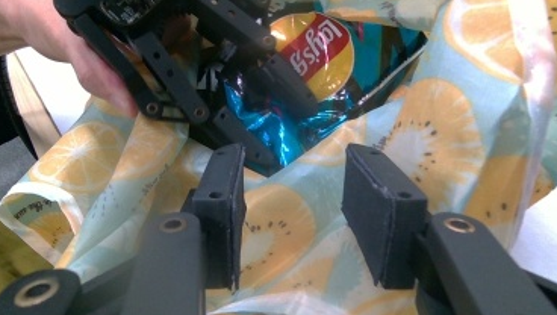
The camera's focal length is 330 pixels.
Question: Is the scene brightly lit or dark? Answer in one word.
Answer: Bright

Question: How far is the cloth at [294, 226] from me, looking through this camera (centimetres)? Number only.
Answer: 14.0

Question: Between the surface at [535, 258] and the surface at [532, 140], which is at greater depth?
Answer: surface at [535, 258]

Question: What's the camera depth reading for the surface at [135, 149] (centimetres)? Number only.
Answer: 15.8

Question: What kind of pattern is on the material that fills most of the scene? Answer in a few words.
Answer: fruit slices

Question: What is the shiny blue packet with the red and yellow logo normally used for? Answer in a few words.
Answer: holding potato chips

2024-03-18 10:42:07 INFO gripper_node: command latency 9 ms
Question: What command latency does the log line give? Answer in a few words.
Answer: 9 ms

